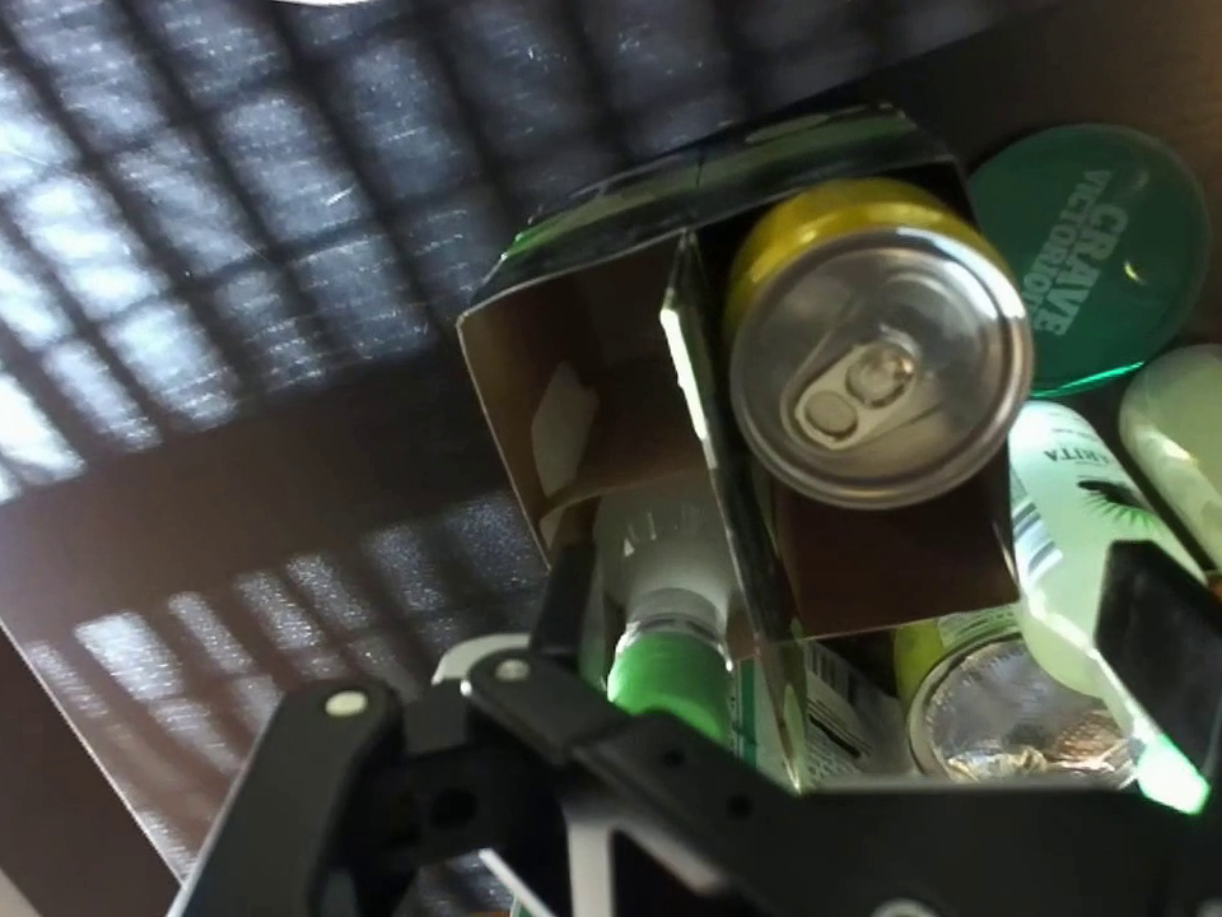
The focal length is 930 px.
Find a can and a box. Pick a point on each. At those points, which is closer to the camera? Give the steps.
Can: at (875, 310), depth ≈ 16.2 cm
Box: at (620, 348), depth ≈ 30.8 cm
Comparison: 16.2 < 30.8
Closer: can
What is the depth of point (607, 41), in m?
0.276
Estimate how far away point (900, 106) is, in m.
0.279
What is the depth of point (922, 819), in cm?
9.1
